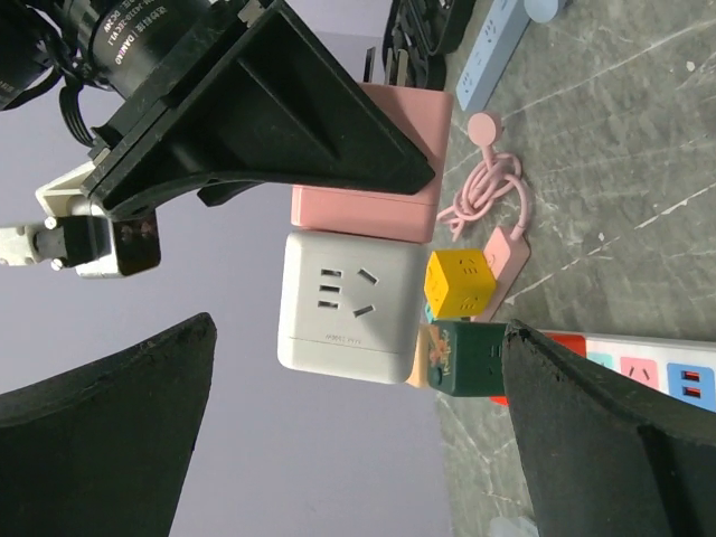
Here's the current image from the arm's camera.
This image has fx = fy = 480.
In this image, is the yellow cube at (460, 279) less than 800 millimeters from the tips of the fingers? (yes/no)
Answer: Yes
